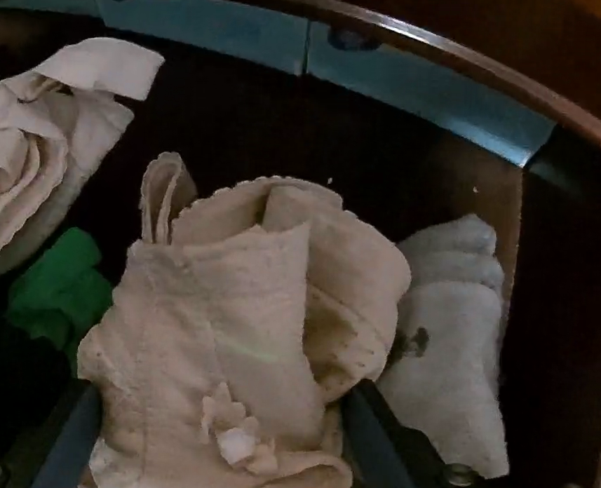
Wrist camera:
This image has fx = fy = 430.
Give me the depth of point (343, 396). Roughly is fine.
It's about 11 centimeters away.
Point (162, 373) is how far from the camera? Roughly is fine.
Approximately 10 centimeters.
How far do you reckon point (34, 97) is from point (383, 483)? Roughly is fine.
I get 15 centimeters.
Depth of point (265, 465) from the viewer? Roughly is fine.
Roughly 9 centimeters.
Depth of point (34, 97) from the viewer? Roughly is fine.
I'd say 12 centimeters.
How far into the scene is point (247, 333), counting from the camera? Roughly is fine.
Depth: 10 centimeters.
the depth at point (383, 483)? Roughly is fine.
It's roughly 8 centimeters from the lens.
Find the depth of point (174, 327). Roughly is fine.
That's 10 centimeters.
